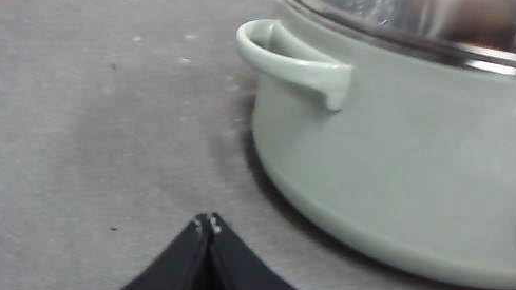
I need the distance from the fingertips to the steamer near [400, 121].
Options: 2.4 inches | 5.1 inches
5.1 inches
